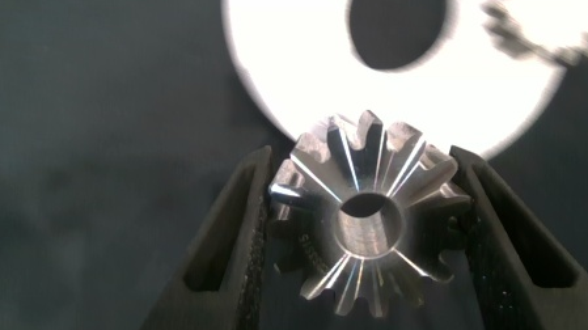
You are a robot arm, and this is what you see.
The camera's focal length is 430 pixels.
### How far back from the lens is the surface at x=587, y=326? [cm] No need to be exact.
About 7 cm.

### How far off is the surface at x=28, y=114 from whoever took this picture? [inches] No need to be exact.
About 8 in.

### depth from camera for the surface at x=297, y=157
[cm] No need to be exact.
About 10 cm.

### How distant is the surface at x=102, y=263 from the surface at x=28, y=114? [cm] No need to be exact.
About 8 cm.

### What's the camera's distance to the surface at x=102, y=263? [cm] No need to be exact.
About 21 cm.

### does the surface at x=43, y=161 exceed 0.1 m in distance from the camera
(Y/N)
Y.

